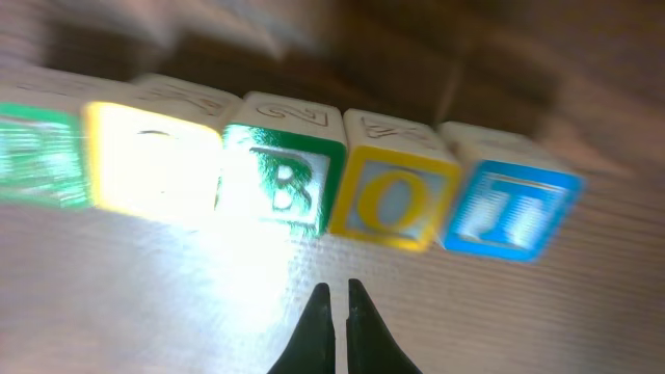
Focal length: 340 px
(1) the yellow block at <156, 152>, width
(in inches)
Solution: 1.2 inches
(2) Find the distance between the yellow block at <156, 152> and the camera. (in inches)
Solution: 3.2 inches
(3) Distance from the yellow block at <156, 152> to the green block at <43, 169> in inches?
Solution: 1.2 inches
